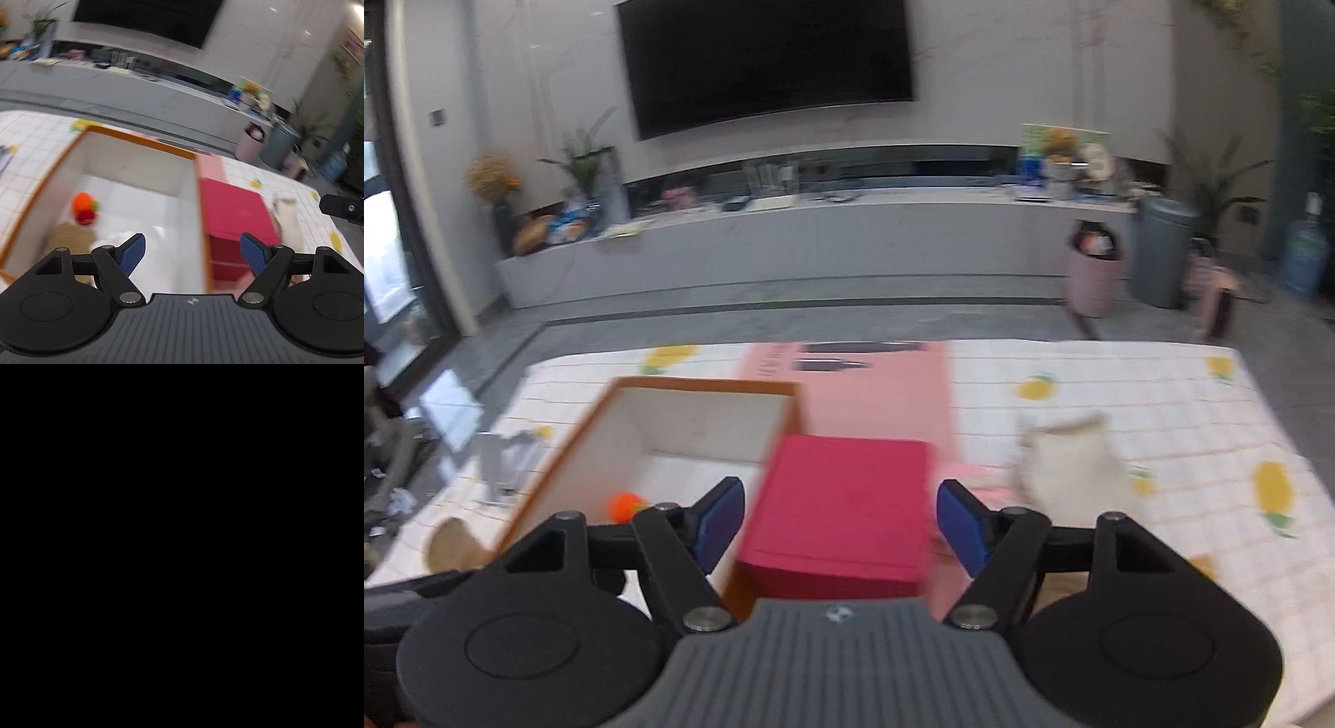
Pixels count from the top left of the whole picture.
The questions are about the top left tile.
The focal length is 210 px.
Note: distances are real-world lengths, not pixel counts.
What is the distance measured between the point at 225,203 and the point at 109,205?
0.662 ft

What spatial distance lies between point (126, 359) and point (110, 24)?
1865mm

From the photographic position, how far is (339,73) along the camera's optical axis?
1.561 meters

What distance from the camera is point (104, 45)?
4.673 ft

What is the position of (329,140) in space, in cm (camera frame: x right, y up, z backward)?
(166.9, 48.3, -191.9)

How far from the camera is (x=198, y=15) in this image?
1.245 metres

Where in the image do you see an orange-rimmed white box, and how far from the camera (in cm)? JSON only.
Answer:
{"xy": [141, 141], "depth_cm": 35.1}

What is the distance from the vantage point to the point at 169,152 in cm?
36.5

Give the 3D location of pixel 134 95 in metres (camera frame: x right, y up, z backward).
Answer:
(-0.381, 0.679, -1.516)

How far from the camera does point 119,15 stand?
3.942ft

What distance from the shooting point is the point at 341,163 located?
2.011 metres

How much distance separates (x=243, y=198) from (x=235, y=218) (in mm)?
54

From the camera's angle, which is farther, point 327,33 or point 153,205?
point 327,33

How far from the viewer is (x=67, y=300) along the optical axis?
52mm

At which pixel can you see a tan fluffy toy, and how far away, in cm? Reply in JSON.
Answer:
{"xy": [72, 238], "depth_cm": 24.9}

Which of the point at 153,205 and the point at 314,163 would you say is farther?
the point at 314,163

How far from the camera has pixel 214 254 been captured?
254 millimetres

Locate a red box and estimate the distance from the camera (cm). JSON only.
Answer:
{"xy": [234, 207], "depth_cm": 28.2}

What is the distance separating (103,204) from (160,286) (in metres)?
0.173

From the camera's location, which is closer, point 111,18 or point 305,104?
point 111,18
